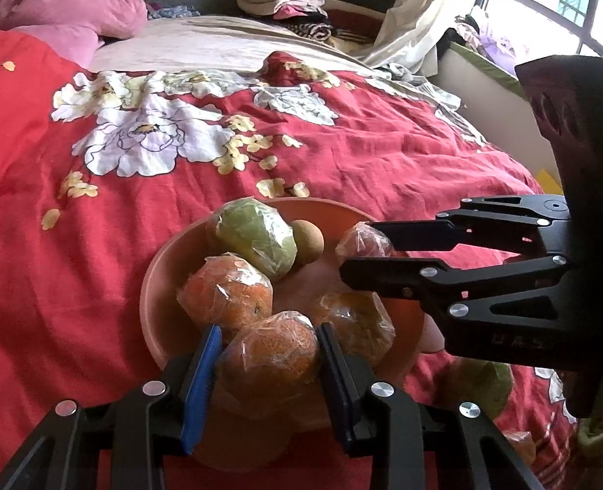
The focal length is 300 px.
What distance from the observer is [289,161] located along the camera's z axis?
0.766 feet

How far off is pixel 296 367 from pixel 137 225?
5.06 inches

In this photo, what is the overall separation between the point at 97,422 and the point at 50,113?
35.3cm

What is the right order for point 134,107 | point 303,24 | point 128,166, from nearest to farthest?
point 128,166 < point 134,107 < point 303,24

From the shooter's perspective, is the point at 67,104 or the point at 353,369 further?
the point at 67,104

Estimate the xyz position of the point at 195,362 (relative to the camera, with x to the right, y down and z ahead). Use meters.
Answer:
(-0.033, 0.037, 0.085)

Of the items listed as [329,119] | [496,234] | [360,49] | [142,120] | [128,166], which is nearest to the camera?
[496,234]

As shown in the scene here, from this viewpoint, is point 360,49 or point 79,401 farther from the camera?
point 360,49

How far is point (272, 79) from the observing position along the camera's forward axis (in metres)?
0.408

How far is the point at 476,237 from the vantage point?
0.498 feet

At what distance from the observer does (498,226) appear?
14.0cm

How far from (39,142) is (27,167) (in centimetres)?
5.2

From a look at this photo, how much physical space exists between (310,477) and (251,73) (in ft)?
1.717

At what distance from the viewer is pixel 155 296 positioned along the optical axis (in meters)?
0.128

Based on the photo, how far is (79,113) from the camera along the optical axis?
0.823 feet

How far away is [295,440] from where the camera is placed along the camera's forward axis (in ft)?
0.361

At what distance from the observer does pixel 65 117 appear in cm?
24.1

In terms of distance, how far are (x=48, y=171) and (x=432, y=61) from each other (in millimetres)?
1986

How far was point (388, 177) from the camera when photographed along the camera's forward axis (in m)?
0.265

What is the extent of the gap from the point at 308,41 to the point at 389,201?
2.740 feet

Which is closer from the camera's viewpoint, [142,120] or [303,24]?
[142,120]

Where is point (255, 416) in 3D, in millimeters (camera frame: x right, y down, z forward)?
(-16, 65, 100)

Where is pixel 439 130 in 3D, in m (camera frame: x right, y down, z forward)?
(0.223, -0.182, 0.418)
